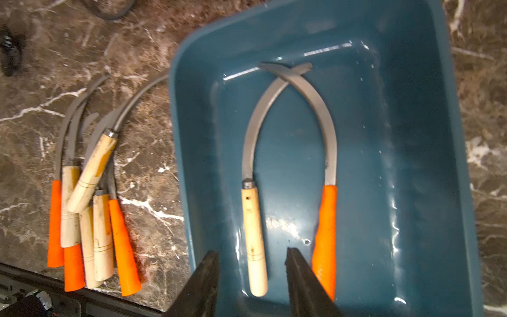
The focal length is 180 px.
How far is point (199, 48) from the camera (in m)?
0.194
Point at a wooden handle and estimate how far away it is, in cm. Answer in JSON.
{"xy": [256, 255], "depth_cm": 21.9}
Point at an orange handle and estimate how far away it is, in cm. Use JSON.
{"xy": [324, 252], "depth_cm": 20.8}
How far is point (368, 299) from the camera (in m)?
0.215
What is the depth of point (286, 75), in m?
0.222
